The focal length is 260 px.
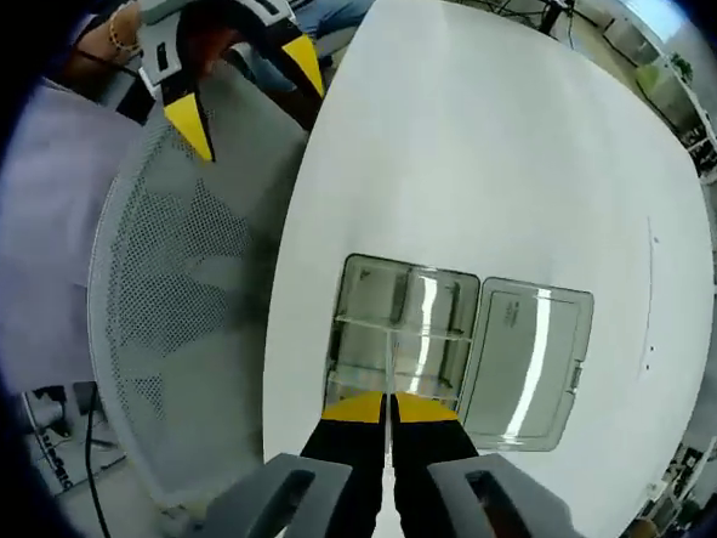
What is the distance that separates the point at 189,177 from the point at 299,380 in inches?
9.04

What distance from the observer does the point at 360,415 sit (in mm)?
80

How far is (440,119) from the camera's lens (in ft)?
0.873

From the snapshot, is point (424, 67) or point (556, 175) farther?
point (424, 67)

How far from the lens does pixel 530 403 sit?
0.568 feet

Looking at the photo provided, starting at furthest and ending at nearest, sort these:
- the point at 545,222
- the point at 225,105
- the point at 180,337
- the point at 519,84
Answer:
the point at 519,84 > the point at 545,222 > the point at 180,337 > the point at 225,105

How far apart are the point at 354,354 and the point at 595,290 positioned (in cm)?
31.9

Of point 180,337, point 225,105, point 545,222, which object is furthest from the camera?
point 545,222

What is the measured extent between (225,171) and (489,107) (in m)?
0.334

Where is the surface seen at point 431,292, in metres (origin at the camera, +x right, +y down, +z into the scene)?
(0.072, 0.023, 0.245)

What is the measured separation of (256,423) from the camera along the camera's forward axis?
0.932ft

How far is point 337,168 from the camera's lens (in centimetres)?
26.7

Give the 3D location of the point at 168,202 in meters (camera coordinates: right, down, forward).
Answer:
(-0.174, -0.062, 0.179)

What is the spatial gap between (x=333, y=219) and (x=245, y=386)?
0.228 m

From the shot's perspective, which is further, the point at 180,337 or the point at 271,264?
the point at 271,264

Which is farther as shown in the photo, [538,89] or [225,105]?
[538,89]

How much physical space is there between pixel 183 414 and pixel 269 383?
109 mm

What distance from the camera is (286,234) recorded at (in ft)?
0.866

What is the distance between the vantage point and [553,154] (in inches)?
9.87

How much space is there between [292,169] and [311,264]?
121mm

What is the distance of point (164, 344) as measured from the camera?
7.45 inches

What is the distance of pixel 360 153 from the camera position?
0.267 meters

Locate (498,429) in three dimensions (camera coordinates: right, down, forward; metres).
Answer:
(0.128, 0.150, 0.179)
